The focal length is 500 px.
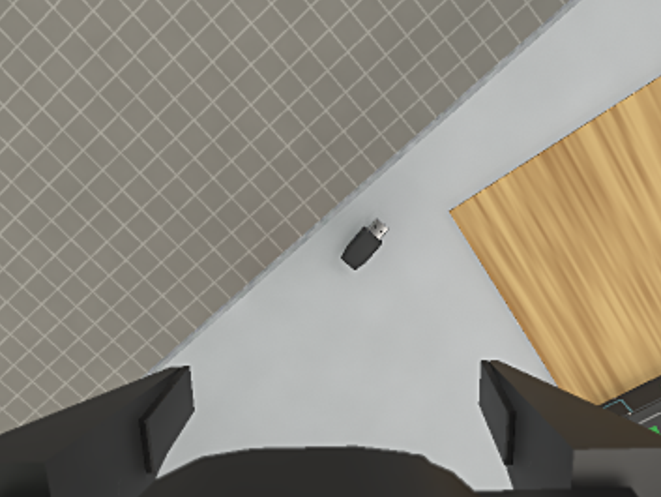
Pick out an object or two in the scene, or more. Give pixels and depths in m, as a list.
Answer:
- plug (364, 244): 0.237 m

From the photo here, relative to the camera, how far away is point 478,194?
233 mm

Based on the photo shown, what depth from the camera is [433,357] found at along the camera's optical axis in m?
0.255

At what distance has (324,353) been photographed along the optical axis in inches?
10.22

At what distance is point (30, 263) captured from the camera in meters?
1.293

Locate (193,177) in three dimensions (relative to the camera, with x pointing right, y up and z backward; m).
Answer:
(-0.312, 0.163, -1.211)

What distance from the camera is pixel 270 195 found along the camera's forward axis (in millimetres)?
1205

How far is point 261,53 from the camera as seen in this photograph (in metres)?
1.138

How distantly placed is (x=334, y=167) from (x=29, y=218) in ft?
2.397

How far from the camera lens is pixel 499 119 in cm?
22.7

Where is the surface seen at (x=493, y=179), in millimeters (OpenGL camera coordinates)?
(78, 33, -233)

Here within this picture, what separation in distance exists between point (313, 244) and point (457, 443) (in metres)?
0.133

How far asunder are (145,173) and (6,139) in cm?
31.4

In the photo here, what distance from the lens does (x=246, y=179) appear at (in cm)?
120.1
